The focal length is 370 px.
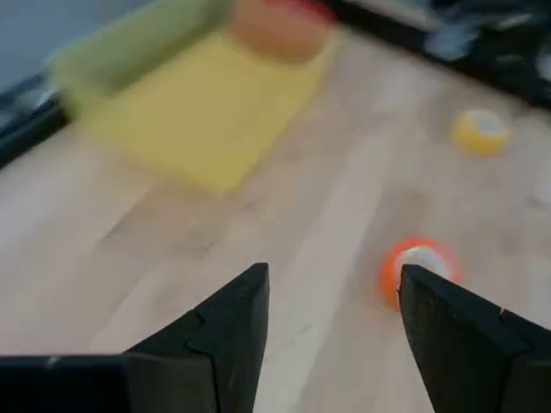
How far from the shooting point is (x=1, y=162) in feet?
1.06

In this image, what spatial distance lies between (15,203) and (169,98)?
0.590ft

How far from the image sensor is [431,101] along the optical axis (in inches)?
19.13

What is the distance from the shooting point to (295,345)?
0.868 feet

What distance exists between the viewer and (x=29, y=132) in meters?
0.34

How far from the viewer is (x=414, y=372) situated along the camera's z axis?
0.26 metres

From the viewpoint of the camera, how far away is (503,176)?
41.4 cm

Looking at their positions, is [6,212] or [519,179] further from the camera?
[519,179]

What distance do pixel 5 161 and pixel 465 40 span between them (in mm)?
603

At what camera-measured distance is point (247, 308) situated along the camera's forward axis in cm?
7.8

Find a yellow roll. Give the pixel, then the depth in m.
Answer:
[482,130], 0.429 m

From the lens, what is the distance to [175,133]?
377 millimetres

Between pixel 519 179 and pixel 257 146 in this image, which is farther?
pixel 519 179

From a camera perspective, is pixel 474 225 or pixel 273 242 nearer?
pixel 273 242

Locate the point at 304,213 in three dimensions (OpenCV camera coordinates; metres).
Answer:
(0.027, 0.007, 0.340)

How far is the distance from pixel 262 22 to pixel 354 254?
1.059 feet

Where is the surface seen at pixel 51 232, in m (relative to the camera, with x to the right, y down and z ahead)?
(-0.172, 0.020, 0.294)

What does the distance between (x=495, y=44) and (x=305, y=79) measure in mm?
326

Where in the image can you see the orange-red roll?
(393, 266)
